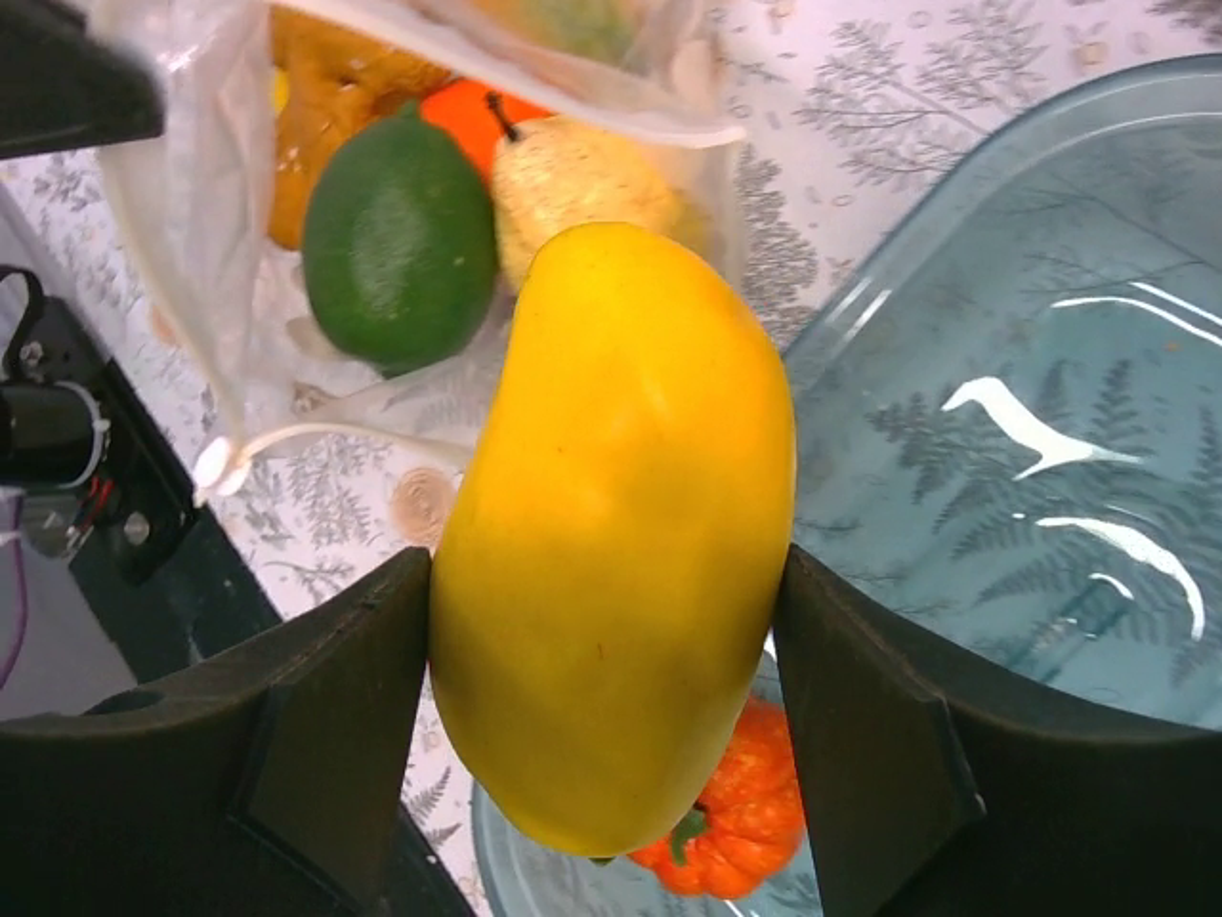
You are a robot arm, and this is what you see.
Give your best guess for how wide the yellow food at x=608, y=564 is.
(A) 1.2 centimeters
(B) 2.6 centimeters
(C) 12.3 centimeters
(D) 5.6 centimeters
(D)
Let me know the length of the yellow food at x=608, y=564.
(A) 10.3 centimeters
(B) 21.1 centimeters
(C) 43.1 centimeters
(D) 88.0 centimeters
(A)
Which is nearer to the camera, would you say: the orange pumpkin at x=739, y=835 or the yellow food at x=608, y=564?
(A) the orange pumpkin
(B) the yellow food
(B)
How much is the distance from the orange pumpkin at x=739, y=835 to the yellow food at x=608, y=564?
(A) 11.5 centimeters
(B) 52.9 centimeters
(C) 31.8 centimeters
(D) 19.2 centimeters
(D)
